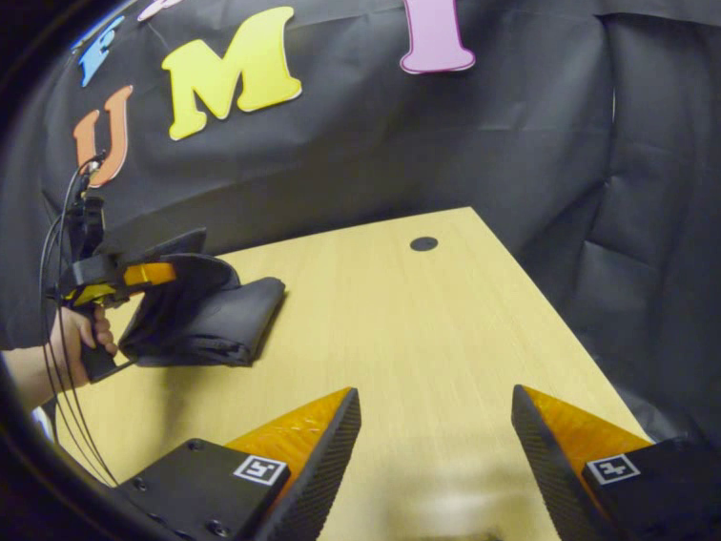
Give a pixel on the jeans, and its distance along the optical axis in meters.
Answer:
[206,319], 0.442 meters

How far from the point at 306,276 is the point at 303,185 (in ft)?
0.81

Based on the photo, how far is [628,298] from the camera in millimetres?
647

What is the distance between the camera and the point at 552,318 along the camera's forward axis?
32.6 centimetres

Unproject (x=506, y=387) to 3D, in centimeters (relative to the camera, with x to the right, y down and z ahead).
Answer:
(14.4, 14.0, 26.7)

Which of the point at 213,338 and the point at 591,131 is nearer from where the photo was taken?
the point at 213,338

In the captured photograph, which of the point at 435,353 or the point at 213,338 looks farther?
the point at 213,338

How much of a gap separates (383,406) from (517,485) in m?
0.16

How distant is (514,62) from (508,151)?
25.8 cm

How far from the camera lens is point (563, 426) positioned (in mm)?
84

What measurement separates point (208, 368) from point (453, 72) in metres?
0.78

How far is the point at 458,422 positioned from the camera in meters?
0.25

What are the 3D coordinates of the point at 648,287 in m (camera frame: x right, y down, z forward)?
(0.791, 0.058, 0.573)

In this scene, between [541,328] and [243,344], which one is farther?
[243,344]

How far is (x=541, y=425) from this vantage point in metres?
0.09

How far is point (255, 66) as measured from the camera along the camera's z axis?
0.50 meters

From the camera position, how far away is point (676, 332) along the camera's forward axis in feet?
1.63

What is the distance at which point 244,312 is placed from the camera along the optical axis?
17.82 inches
